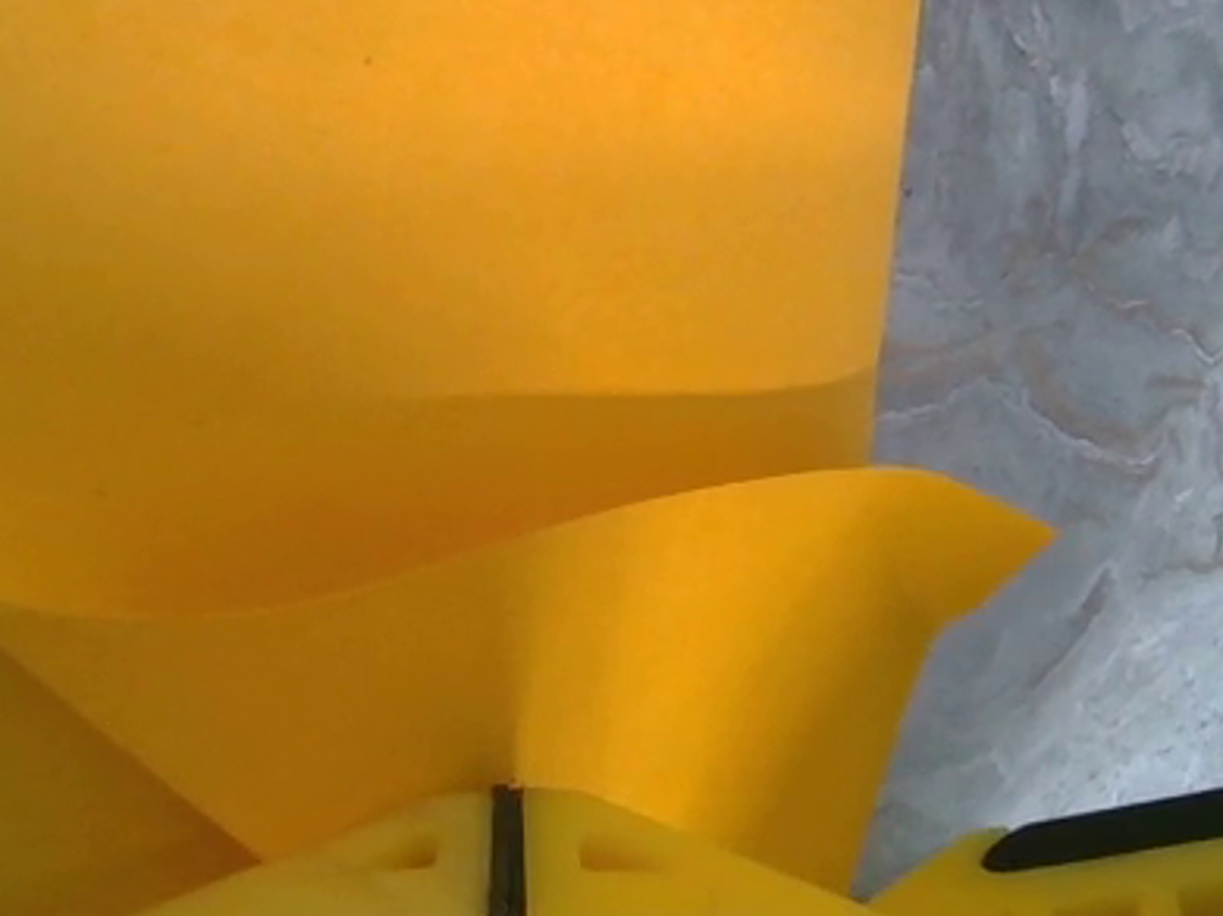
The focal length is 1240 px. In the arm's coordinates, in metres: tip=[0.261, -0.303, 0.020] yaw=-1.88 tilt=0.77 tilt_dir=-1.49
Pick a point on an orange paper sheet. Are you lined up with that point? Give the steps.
Orange paper sheet: pixel (280, 114)
Where the gripper would land, going straight down: (456, 829)
Error right in the image: about -0.014 m
Error up in the image: about 0.055 m
Image right, in the arm's axes = (cos(yaw), sin(yaw)) = (cos(-1.88), sin(-1.88)) = (-0.304, -0.953)
Image up, in the arm's axes = (-sin(yaw), cos(yaw)) = (0.953, -0.304)
Move = error right * image right + error up * image up = -0.014 * (-0.304, -0.953) + 0.055 * (0.953, -0.304) = (0.057, -0.003) m
New position = tip + move = (0.261, -0.303) + (0.057, -0.003) = (0.318, -0.306) m
Distance to move = sqrt(0.057^2 + (-0.003)^2) = 0.057 m
Lined up (within 0.02 m)? 0.057 >= 0.02, so no
